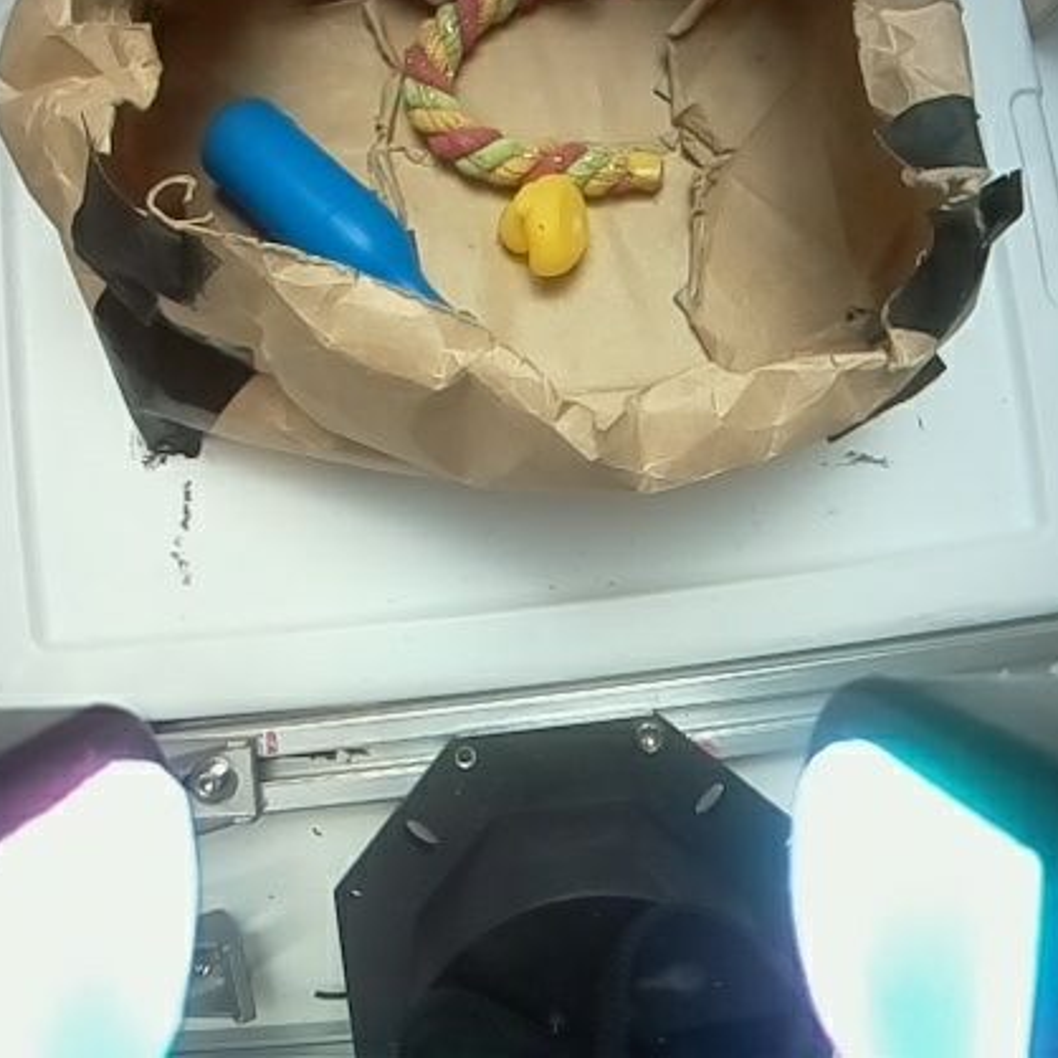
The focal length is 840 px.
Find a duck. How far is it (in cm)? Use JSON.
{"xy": [545, 226], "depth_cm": 28.4}
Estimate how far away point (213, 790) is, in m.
0.300
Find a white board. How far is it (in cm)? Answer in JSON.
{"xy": [535, 553], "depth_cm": 30.2}
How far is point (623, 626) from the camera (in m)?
0.301
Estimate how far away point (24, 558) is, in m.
0.305
